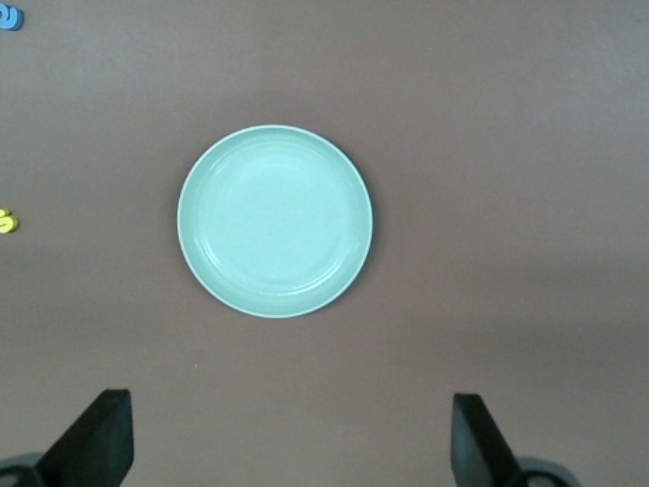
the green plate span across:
7.7 inches
